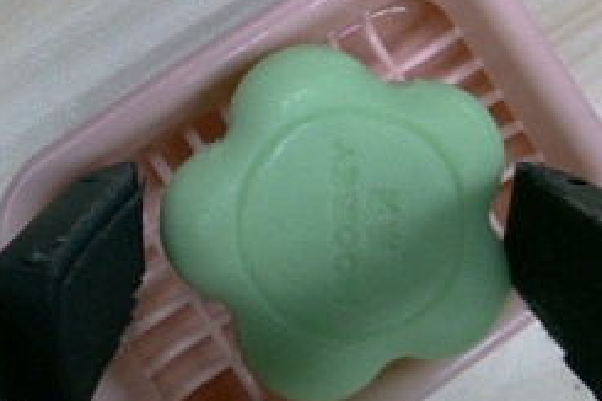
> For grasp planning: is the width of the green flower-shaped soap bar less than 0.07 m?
Yes
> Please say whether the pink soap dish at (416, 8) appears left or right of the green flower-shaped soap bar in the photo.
Right
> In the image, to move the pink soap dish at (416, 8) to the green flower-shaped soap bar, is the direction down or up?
Down
